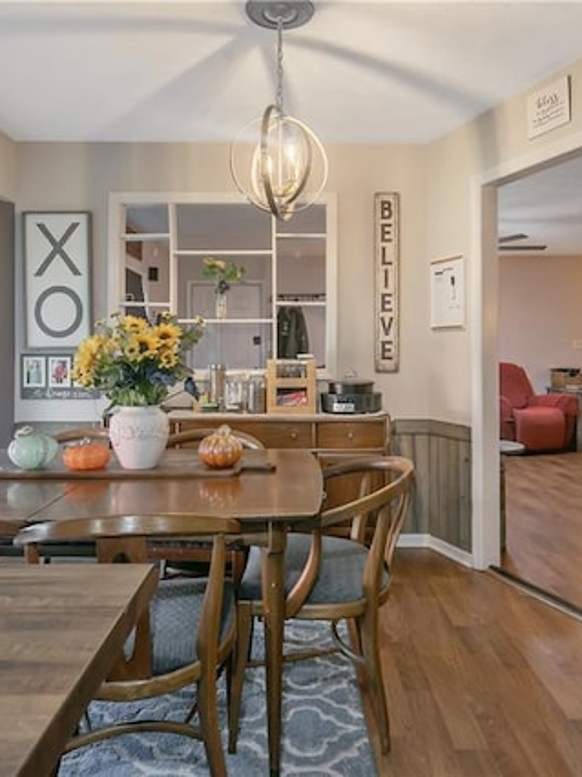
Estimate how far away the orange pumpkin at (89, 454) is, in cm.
205.3
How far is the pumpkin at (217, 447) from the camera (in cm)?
208.2
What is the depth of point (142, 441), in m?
2.062
